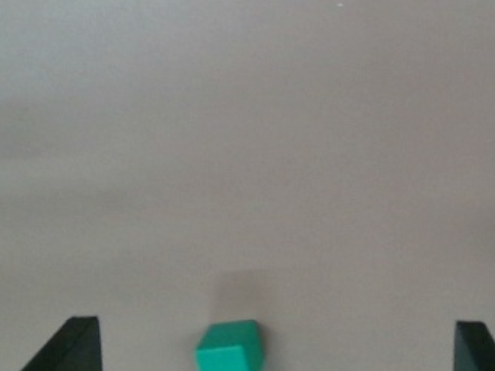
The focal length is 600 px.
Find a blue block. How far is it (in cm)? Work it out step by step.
Location: (228, 351)
Opposite edges: (196, 362), (262, 354)
Apparent size = sqrt((262 - 196)^2 + (362 - 354)^2) = 66 px
Physical size: about 6.4 cm
Distance = focal length * physical size / apparent size = 600 * 6.4 / 66 = 58.2 cm
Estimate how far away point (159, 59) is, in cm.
56.6
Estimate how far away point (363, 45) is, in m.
0.541
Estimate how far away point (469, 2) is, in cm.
52.3
